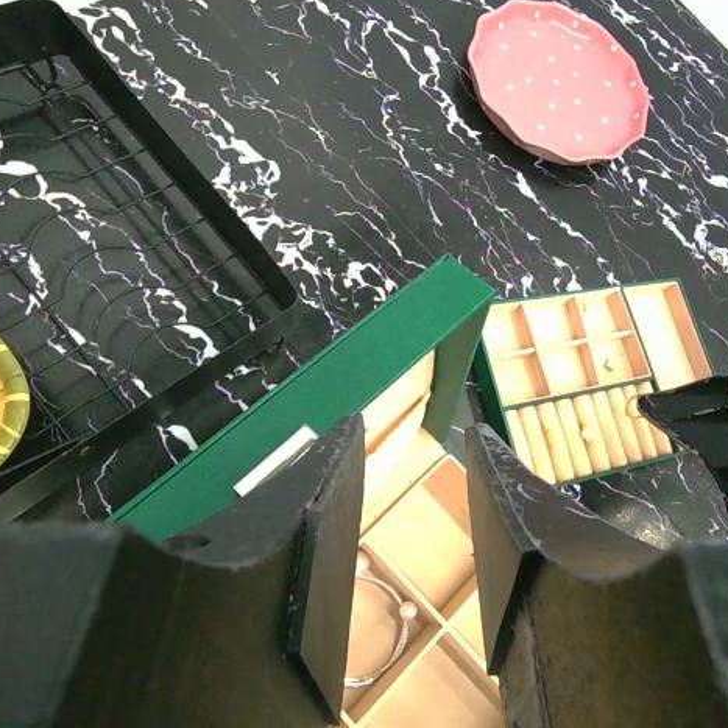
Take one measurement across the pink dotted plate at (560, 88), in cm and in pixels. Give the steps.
Actual size: about 19.3 cm
Opposite edges: (490, 12), (621, 153)
Size in the image = sqrt((621 - 490)^2 + (153 - 12)^2) = 192 px
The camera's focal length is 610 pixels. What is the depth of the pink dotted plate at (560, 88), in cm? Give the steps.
Distance = focal length * actual size / size in the image = 610 * 19.3 / 192 = 61.3 cm
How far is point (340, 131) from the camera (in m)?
0.531
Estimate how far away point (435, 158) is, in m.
0.552
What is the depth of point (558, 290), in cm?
54.4
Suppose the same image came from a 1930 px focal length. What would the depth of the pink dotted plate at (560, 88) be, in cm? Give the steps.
Distance = focal length * actual size / size in the image = 1930 * 19.3 / 192 = 194.0 cm
